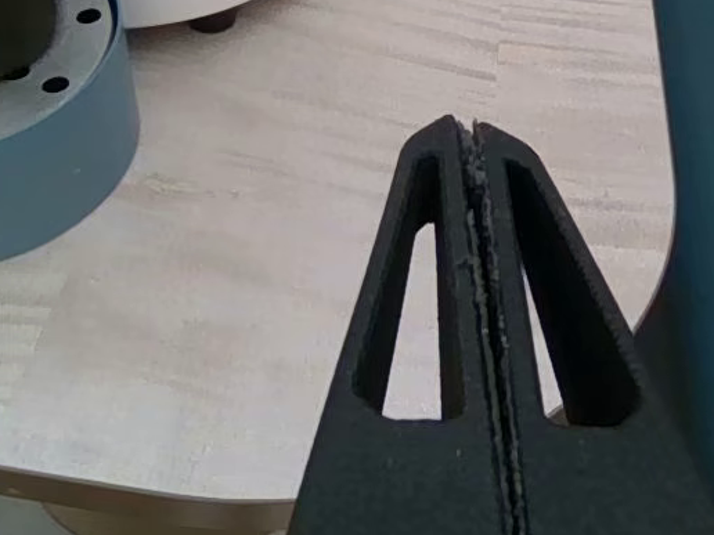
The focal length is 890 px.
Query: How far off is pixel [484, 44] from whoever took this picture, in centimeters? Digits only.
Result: 37.8
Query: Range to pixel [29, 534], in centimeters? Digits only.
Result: 106.6
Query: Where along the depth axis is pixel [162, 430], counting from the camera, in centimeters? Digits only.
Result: 26.2
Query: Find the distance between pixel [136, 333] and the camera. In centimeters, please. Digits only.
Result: 28.2
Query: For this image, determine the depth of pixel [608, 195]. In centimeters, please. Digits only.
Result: 33.2
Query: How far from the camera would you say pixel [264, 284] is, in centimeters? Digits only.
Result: 29.6
